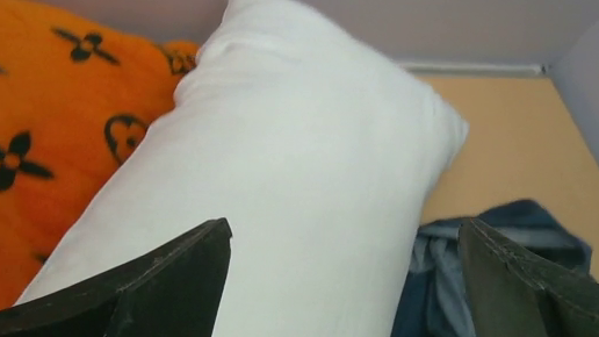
Operator: quick check: the pillow at column 78, row 87 left or right of the tool tip
Robot: Measured against the claw, the pillow at column 78, row 87 lies left.
Operator: find the forward offset of the pillow at column 78, row 87 from the fingertips along the tool axis
Robot: Only counting the approach direction, the pillow at column 78, row 87 is forward of the fingertip plane by 8.9 in.
